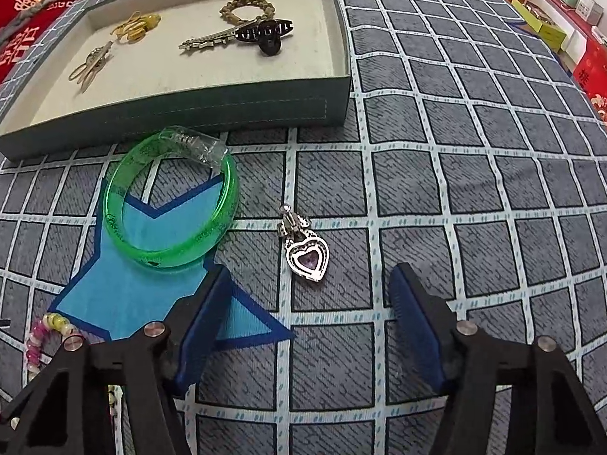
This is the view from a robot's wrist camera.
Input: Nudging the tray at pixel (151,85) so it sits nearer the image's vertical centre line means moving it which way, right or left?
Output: Right.
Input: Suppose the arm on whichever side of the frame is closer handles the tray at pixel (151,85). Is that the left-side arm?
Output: Yes.
